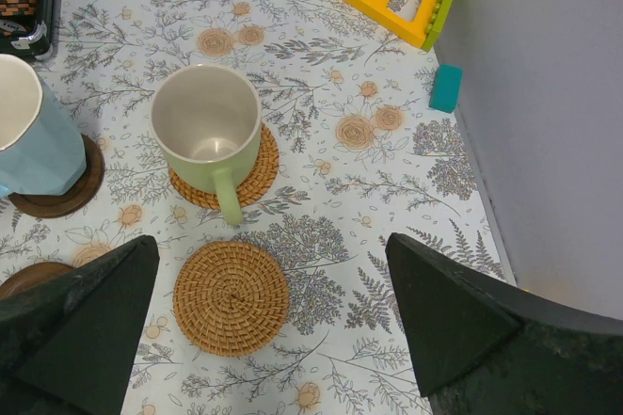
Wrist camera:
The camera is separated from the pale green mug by 335 millimetres.
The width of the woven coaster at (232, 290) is 98 millimetres.
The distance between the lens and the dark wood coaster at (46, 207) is 368 millimetres.
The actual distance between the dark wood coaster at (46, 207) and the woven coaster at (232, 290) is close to 186 millimetres.
